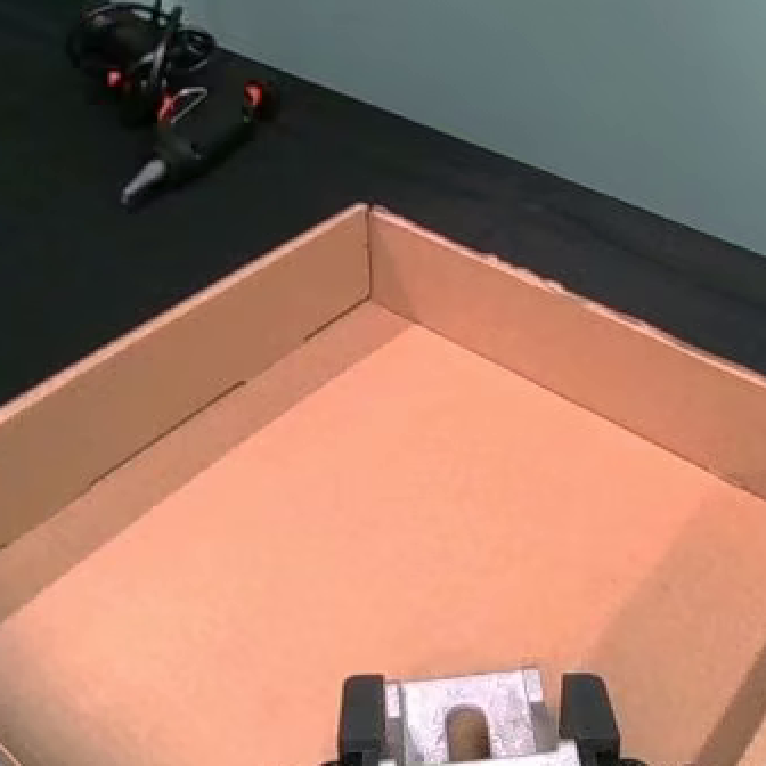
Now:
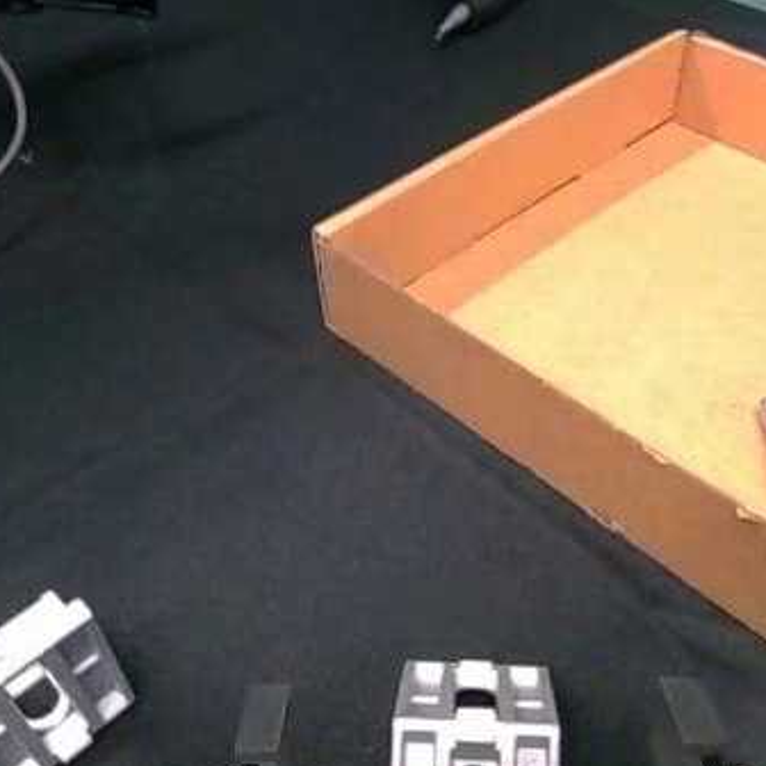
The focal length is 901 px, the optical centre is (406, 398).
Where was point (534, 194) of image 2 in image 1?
[177, 414]
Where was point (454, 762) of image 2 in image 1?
out of view
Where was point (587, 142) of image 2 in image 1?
[246, 344]
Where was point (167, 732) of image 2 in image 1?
out of view
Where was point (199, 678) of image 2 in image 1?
out of view
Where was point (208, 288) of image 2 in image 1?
out of view
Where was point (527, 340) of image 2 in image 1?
[121, 634]
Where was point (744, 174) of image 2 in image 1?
[440, 368]
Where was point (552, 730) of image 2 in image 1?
out of view
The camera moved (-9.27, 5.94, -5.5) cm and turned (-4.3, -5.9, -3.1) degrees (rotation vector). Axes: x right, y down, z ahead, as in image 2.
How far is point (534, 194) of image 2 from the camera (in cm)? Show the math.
Same point in image 1: (177, 414)
Lens distortion: small
Without the rotation = (177, 414) rotated by (4.3, 5.9, 3.1) degrees = (275, 337)
Disparity in x = 275 - 534 = -259 px
Pixels from centre = 275 - 406 = -131 px
Depth = (focal length * move right - pixels from centre * move ahead) / disparity = (901 * (-9.27) - (-131) * (-5.5)) / (-259) = (-8352.27 - 720.5) / (-259) = -9072.77 / (-259) = 35.0 cm
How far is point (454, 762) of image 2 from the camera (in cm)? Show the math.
Same point in image 1: out of view, so can't triangulate
Estimated depth ≈ 18.0 cm
